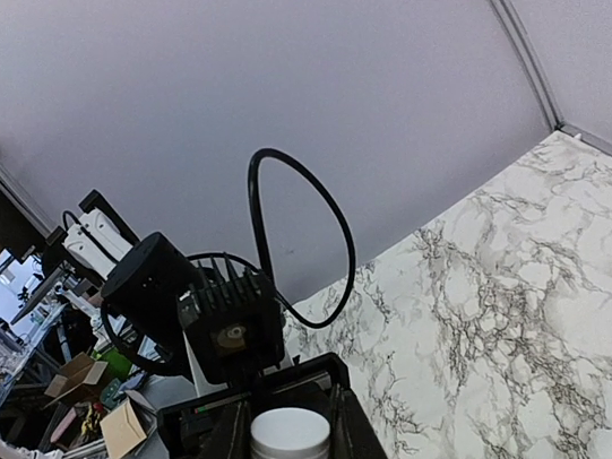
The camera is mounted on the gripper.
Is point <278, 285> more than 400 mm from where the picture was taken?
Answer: Yep
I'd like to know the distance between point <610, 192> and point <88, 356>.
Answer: 3258 mm
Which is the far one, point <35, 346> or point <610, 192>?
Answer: Point <35, 346>
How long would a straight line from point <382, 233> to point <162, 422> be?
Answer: 678 mm
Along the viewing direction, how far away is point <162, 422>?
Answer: 168 mm
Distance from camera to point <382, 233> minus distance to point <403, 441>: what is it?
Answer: 378 mm
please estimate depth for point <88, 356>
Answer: 2650 mm
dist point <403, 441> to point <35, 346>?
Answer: 3611 mm
